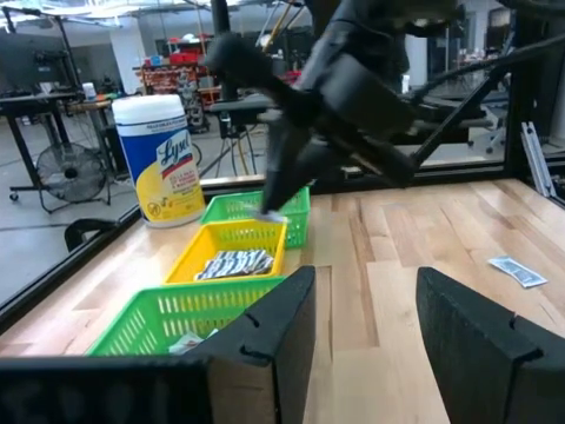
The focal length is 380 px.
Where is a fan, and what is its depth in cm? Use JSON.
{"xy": [68, 165], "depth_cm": 336.4}
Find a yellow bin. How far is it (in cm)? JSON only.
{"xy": [250, 234], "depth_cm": 56.5}
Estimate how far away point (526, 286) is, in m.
0.46
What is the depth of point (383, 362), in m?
0.36
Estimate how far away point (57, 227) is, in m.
2.92
